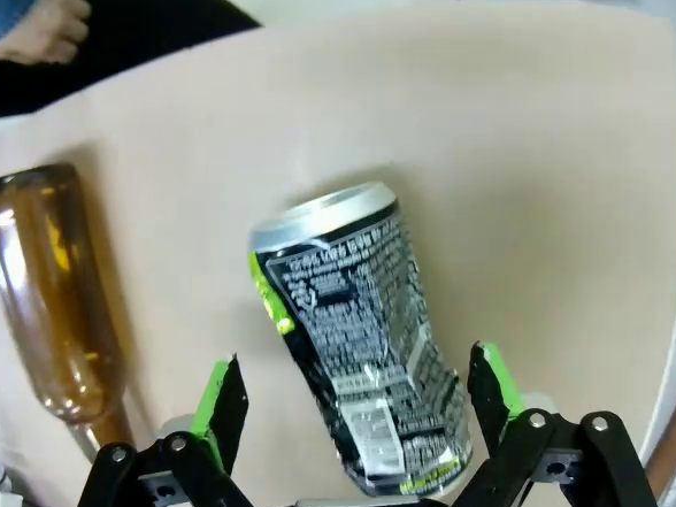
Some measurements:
### Estimate the camera's range to the silver can located at [351, 337]. Roughly is fine.
12 cm

### Estimate the camera's range to the spot at pixel [600, 122]. Roughly is fine.
13 cm

### Estimate the camera's range to the spot at pixel [379, 284]. Roughly is fine.
12 cm

### Estimate the camera's range to the spot at pixel [513, 298]. Roughly is fine.
16 cm

### Estimate the camera's range to the spot at pixel [246, 61]. Roughly is fine.
15 cm

### Estimate the camera's range to the spot at pixel [411, 161]. Roughly is fine.
15 cm

### the spot at pixel [631, 183] or the spot at pixel [619, 392] nearer to camera
The spot at pixel [631, 183]

